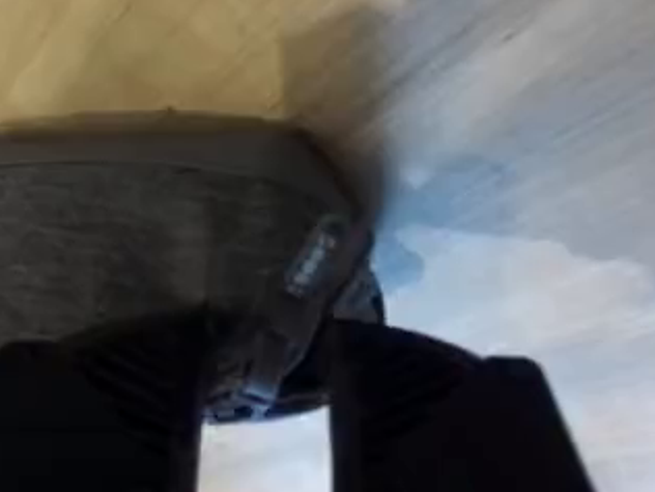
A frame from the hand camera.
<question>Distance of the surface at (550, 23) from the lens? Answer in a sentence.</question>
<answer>From where the picture was taken, the surface at (550, 23) is about 0.192 m away.</answer>
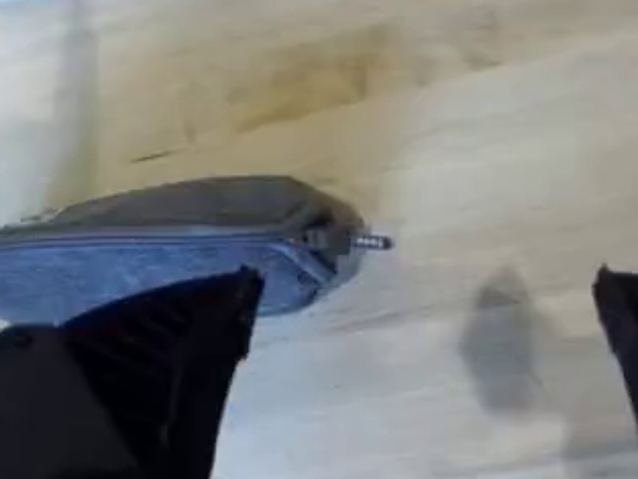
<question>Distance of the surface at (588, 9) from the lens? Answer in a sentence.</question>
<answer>From where the picture was taken, the surface at (588, 9) is about 0.418 m away.</answer>
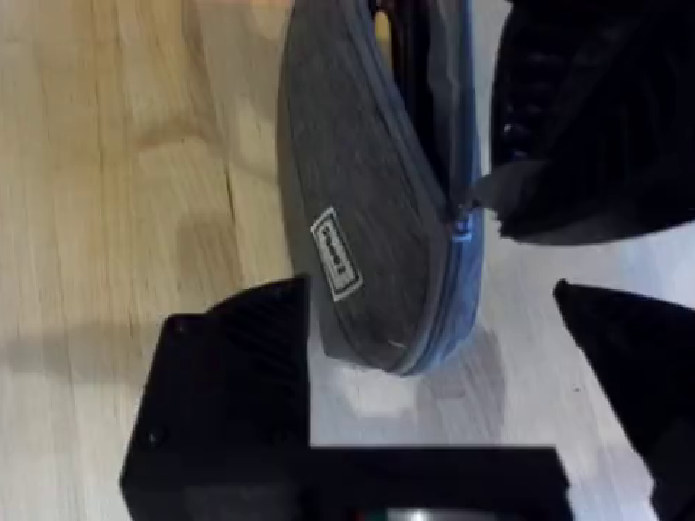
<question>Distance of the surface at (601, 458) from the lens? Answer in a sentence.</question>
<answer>From where the picture was taken, the surface at (601, 458) is about 0.308 m away.</answer>
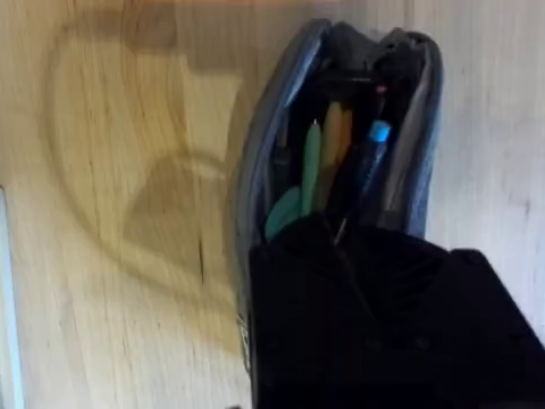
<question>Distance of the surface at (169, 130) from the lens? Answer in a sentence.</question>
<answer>From where the picture was taken, the surface at (169, 130) is about 0.254 m away.</answer>
